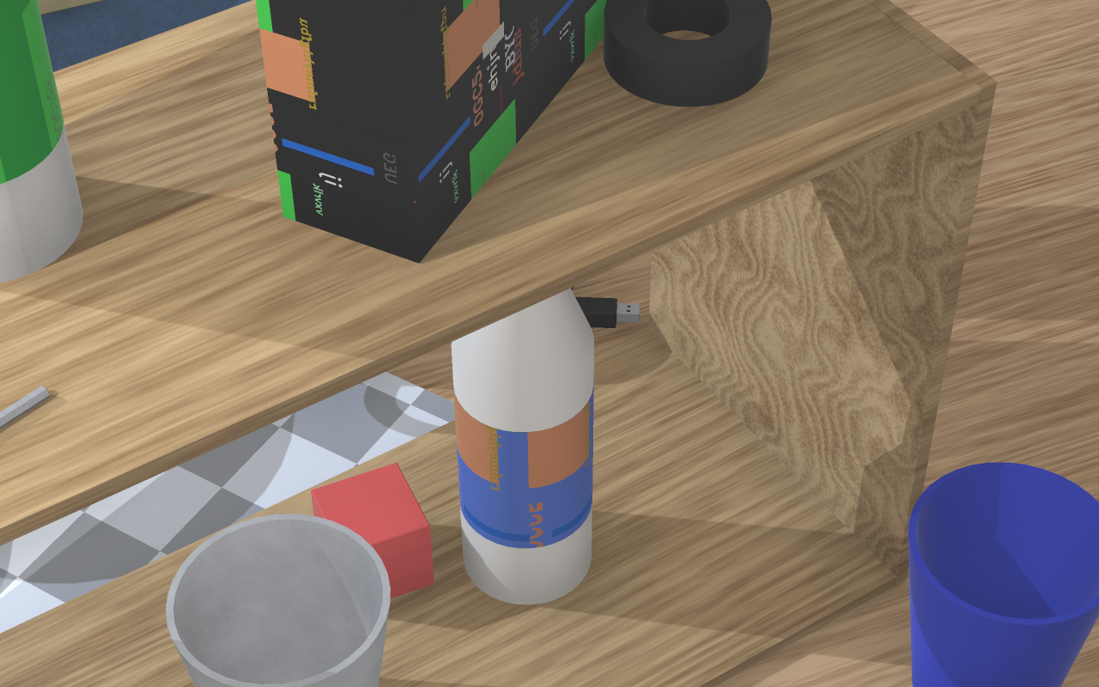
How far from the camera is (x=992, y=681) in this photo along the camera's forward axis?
85.4 centimetres

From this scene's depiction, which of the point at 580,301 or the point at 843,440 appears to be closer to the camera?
the point at 843,440

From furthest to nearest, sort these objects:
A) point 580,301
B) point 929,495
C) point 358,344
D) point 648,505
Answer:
point 580,301, point 648,505, point 929,495, point 358,344

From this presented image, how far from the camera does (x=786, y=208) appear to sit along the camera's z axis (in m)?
0.905

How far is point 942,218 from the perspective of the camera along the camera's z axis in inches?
31.80

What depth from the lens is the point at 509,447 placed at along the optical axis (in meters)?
0.868

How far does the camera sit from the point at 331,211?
69.1 centimetres

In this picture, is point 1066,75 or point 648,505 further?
point 1066,75

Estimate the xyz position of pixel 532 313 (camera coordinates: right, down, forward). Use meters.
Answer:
(-0.007, -0.012, 0.830)

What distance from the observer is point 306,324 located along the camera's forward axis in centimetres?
66.8

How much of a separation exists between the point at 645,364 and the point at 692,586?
145mm

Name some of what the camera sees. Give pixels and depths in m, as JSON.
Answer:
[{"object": "cube", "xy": [383, 523], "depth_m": 0.921}]

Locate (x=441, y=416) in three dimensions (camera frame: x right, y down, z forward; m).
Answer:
(-0.054, 0.037, 1.035)

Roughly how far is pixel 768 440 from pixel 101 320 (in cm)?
42.4

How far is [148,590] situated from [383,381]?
0.564 ft

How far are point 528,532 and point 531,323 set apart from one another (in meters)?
0.117

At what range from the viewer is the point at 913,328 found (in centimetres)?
85.7

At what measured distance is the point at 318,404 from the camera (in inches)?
41.00
